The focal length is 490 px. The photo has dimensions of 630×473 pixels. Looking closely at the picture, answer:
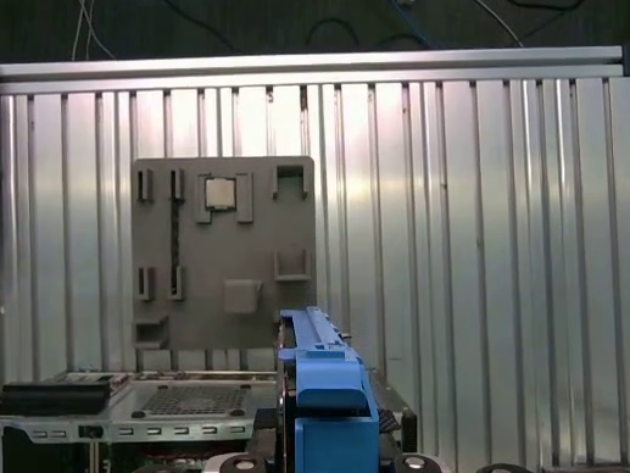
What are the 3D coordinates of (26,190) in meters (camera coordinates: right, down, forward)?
(-0.335, -0.053, 0.542)

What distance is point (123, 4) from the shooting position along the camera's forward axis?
54.97 inches

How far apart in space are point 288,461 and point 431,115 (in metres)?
0.52

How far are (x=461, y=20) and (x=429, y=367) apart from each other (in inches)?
48.35

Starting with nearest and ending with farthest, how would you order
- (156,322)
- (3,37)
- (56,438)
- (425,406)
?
(56,438) < (156,322) < (425,406) < (3,37)

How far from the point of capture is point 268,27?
4.646ft

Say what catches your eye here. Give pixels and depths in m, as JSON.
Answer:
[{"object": "blue bracket", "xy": [324, 435], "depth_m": 0.120}]

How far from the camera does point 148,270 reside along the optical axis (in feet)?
1.72

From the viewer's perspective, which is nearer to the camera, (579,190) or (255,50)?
(579,190)

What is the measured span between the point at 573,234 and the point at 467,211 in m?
0.13

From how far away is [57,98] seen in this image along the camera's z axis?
549 millimetres

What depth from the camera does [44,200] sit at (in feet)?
1.78

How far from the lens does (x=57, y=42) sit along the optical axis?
4.547ft

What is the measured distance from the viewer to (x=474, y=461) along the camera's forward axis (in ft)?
1.84

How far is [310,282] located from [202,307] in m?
0.12

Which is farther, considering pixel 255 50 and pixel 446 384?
pixel 255 50

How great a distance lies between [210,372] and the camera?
53.1 cm

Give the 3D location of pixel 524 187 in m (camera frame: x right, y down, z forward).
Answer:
(0.246, -0.058, 0.581)
